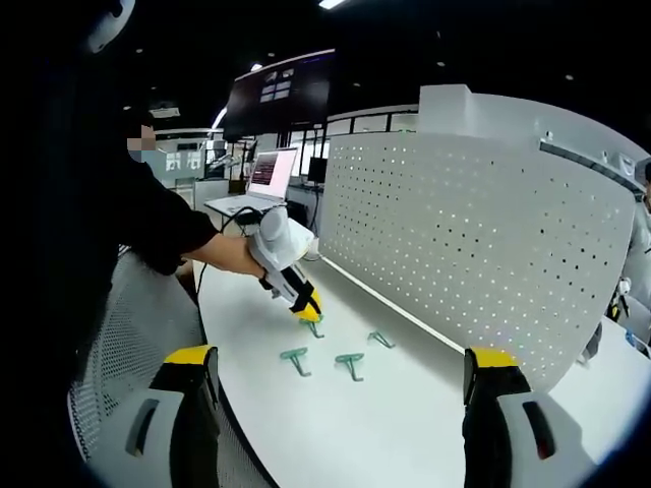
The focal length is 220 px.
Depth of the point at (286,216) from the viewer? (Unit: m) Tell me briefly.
The camera sees the point at (286,216) at a depth of 0.267 metres.
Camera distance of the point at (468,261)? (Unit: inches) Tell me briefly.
The camera sees the point at (468,261) at a depth of 12.2 inches.
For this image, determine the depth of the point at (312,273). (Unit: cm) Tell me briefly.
Relative to the camera, the point at (312,273) sits at a depth of 56.8 centimetres.
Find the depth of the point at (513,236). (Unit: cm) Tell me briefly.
Seen from the camera, the point at (513,236) lies at a depth of 24.1 centimetres.
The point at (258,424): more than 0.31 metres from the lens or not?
no
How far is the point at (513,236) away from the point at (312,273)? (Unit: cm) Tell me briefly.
Measured point to point, the point at (513,236) and the point at (312,273) are 46.8 centimetres apart.
